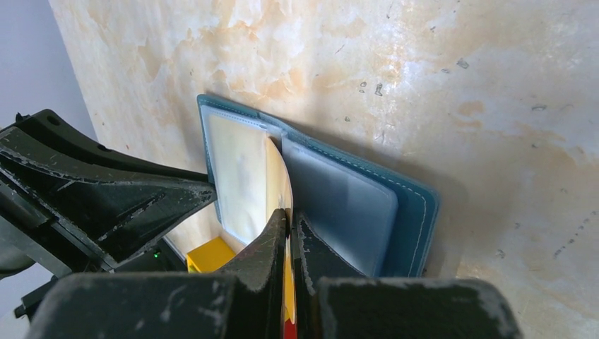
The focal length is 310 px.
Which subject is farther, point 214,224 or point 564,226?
point 214,224

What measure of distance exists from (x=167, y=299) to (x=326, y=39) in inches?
4.30

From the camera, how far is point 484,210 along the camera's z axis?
96 millimetres

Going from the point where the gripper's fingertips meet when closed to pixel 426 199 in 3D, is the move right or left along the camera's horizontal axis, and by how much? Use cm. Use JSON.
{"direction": "right", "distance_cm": 4.8}

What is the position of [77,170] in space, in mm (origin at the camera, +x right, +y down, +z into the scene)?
(-128, -1, 174)

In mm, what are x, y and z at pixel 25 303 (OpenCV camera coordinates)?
(-300, 144, 330)

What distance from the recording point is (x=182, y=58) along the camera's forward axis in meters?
0.204

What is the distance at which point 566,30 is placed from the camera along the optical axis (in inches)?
2.71

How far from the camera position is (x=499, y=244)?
0.097m

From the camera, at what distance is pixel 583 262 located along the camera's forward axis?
0.270 feet

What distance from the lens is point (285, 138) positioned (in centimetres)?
14.5

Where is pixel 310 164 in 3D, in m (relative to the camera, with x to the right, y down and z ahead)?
(0.005, -0.003, 0.138)

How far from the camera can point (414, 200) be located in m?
0.110

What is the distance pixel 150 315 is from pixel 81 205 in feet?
0.642

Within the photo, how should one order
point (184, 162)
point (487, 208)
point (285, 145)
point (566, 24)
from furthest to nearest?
point (184, 162) → point (285, 145) → point (487, 208) → point (566, 24)

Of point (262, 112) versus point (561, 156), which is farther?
point (262, 112)

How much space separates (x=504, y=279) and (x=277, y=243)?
0.249 ft

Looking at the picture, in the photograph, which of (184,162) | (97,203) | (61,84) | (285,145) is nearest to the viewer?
(285,145)

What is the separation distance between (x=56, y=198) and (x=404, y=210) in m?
0.191

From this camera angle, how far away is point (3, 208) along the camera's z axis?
165 millimetres

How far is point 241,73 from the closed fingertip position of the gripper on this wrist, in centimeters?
7.9

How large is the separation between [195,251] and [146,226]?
2.40 inches

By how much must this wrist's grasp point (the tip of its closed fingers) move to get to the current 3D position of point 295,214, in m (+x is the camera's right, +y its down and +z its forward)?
(0.002, -0.002, -0.019)

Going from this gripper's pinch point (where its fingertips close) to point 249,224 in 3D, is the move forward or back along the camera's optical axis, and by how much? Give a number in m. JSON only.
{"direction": "forward", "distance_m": 0.056}

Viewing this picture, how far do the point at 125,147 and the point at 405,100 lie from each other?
408 millimetres

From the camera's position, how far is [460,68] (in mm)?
87

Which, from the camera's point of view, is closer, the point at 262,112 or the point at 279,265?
the point at 279,265
